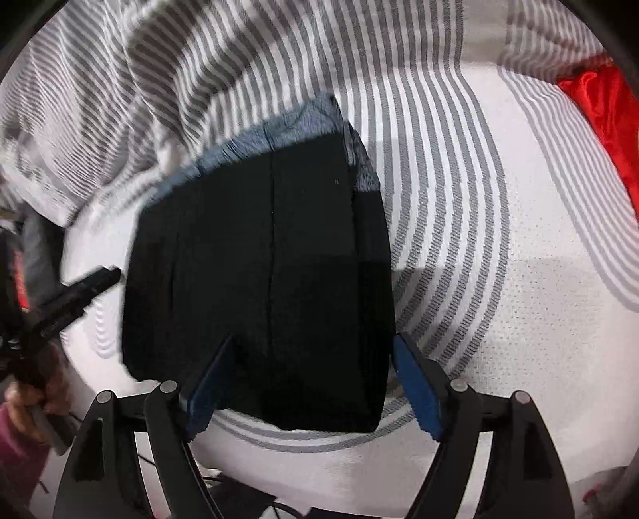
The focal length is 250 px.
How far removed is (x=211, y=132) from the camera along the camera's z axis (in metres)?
0.24

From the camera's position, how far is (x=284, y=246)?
0.12m

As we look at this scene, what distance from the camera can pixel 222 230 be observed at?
137mm

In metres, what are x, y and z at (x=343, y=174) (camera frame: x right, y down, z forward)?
(0.013, -0.046, 0.114)

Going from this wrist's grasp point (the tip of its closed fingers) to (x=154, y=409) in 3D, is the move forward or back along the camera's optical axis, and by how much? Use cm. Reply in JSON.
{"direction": "back", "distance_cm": 7.2}

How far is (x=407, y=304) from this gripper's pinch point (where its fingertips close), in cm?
6.7

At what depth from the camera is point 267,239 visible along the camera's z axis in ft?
0.40

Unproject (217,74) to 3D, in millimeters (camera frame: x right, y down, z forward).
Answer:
(-104, -205, 185)

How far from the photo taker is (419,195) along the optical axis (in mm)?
164

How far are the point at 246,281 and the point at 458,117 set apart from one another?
216mm

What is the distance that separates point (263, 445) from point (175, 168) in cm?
36.5

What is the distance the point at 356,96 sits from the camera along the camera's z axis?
197 millimetres

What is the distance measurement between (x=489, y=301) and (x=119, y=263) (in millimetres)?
462

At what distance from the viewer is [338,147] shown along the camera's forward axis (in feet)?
0.38

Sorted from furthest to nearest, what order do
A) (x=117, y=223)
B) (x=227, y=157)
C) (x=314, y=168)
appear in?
(x=117, y=223) > (x=227, y=157) > (x=314, y=168)

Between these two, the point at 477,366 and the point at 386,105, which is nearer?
the point at 477,366

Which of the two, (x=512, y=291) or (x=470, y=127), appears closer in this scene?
(x=512, y=291)

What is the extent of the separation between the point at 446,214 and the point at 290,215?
11.1cm

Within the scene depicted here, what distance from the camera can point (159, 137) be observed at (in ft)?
0.82

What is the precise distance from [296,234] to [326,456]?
0.17m

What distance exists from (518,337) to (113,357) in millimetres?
494

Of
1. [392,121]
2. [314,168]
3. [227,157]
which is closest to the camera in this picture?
[314,168]

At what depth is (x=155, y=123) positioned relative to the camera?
231 mm

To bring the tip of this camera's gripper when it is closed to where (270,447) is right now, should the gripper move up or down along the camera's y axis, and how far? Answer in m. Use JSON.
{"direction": "down", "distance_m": 0.122}

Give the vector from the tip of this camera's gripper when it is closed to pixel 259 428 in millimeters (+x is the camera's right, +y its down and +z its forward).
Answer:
(-51, 106, 53)

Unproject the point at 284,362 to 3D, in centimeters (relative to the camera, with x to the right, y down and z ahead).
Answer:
(-1.4, 4.3, 10.6)

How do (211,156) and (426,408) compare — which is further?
(211,156)
